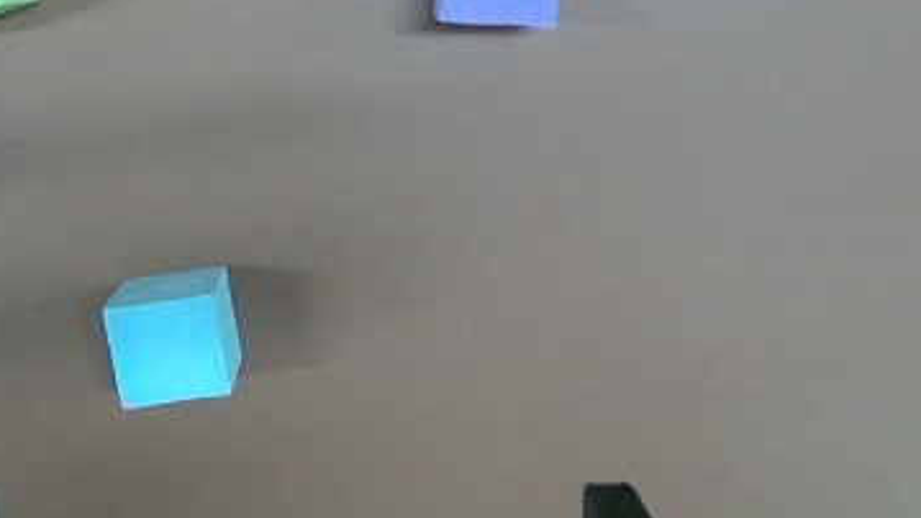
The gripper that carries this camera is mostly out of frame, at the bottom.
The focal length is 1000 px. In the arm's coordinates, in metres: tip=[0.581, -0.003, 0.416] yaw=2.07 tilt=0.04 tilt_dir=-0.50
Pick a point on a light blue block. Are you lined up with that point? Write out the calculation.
Light blue block: at (173, 334)
Spot straight below the gripper: (357, 142)
Gap right in the image: about -0.098 m
Gap up in the image: about -0.094 m
Image right, in the arm's axes = (cos(yaw), sin(yaw)) = (cos(2.07), sin(2.07)) = (-0.479, 0.878)
Image up, in the arm's axes = (-sin(yaw), cos(yaw)) = (-0.878, -0.479)
Move = gap right * image right + gap up * image up = -0.098 * (-0.479, 0.878) + (-0.094) * (-0.878, -0.479) = (0.129, -0.041) m
Goal = tip + move = (0.581, -0.003) + (0.129, -0.041) = (0.710, -0.044) m
Distance to move = sqrt(0.129^2 + (-0.041)^2) = 0.135 m
Lined up (within 0.02 m)? 0.135 >= 0.02, so no
